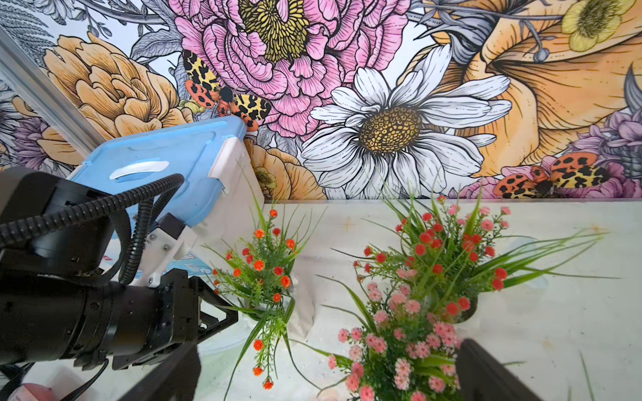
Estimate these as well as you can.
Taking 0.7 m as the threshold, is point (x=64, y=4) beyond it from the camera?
no
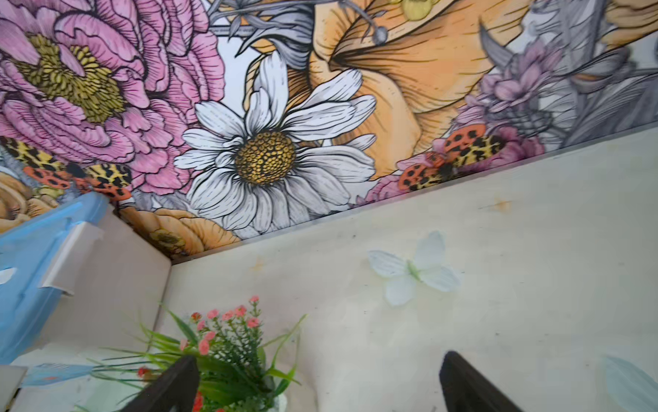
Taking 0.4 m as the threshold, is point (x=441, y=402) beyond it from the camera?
no
